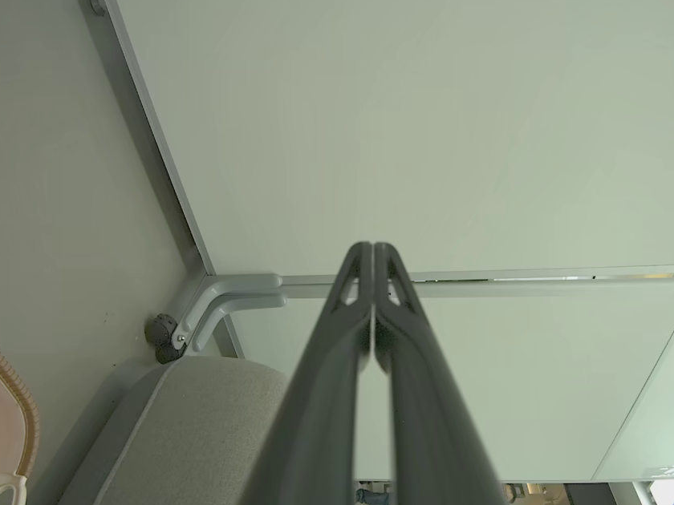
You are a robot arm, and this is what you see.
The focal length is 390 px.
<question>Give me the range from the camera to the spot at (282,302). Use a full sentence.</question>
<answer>The spot at (282,302) is at a depth of 99.4cm.</answer>
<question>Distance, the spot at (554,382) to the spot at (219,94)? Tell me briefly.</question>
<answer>Straight-line distance, the spot at (554,382) to the spot at (219,94): 113.9cm.</answer>
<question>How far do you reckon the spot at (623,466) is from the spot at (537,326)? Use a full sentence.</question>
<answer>A string stretched from the spot at (623,466) to the spot at (537,326) would measure 87.9cm.</answer>
